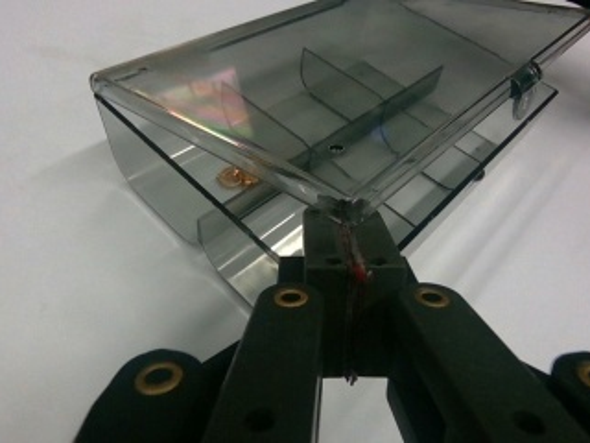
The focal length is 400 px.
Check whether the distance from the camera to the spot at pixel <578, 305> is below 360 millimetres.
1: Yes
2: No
1: Yes
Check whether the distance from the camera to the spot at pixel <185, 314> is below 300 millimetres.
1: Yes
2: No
1: Yes
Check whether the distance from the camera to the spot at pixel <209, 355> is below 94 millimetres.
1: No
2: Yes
1: No
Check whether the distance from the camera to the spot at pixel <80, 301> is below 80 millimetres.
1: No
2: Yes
1: No
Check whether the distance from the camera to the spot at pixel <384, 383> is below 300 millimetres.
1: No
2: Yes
2: Yes
